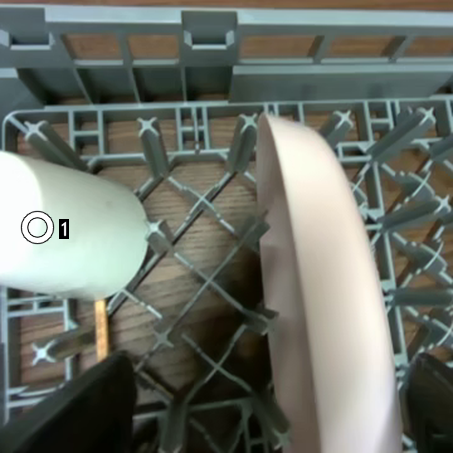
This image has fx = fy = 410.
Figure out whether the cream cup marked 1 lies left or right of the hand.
Left.

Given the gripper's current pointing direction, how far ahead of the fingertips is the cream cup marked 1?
About 8.4 centimetres along the axis.

